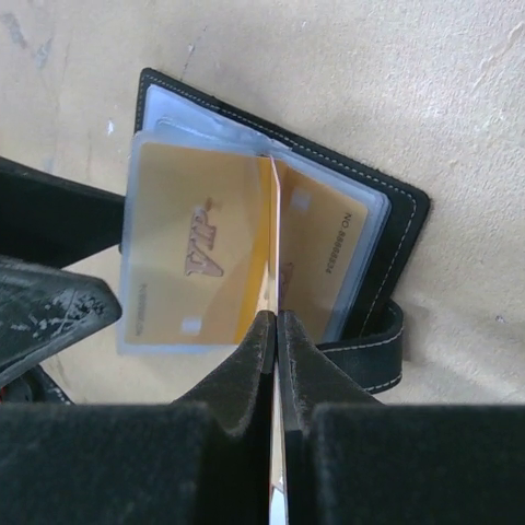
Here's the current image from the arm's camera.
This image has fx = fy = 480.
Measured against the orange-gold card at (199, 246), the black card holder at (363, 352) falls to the right in the image.
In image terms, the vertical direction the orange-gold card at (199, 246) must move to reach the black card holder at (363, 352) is down.
